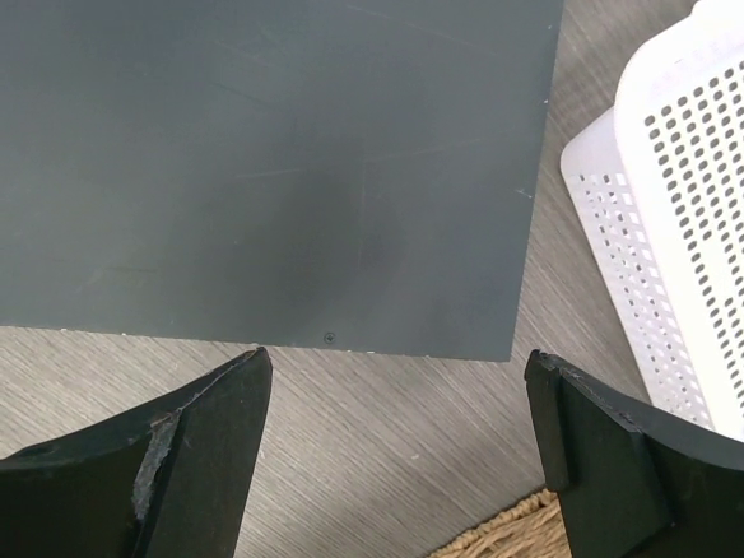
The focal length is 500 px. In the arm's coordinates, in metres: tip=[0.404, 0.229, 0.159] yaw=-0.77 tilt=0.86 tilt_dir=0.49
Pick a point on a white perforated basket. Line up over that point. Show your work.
White perforated basket: at (692, 177)
Spot straight below the gripper: (335, 329)
Error right in the image ≈ 0.257 m
Error up in the image ≈ 0.096 m
Image right, in the arm's axes = (cos(yaw), sin(yaw)) = (cos(-0.77), sin(-0.77)) = (0.718, -0.696)
Image up, in the arm's axes = (-sin(yaw), cos(yaw)) = (0.696, 0.718)
Move = error right × image right + error up × image up = 0.257 × (0.718, -0.696) + 0.096 × (0.696, 0.718) = (0.251, -0.110) m
New position = tip + move = (0.404, 0.229) + (0.251, -0.110) = (0.655, 0.119) m
Length of the move = √(0.251² + (-0.110)²) = 0.274 m
Already lined up (within 0.02 m)? 0.274 ≥ 0.02, so no
